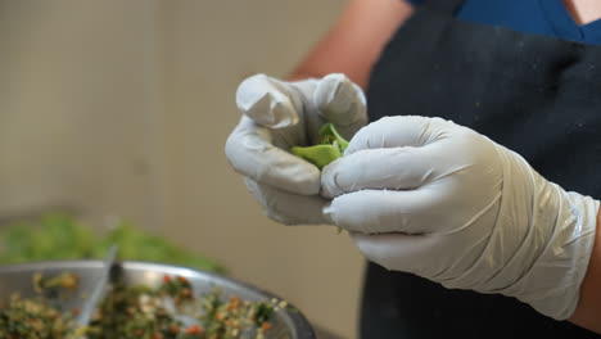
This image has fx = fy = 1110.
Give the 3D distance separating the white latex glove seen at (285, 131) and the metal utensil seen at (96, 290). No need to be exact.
8 inches.

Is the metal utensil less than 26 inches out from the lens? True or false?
False.

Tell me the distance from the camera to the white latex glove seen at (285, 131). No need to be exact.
32 inches.

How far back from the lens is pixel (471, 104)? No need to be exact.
33 inches.

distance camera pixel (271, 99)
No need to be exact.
31 inches.

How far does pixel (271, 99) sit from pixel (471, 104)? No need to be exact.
6 inches.

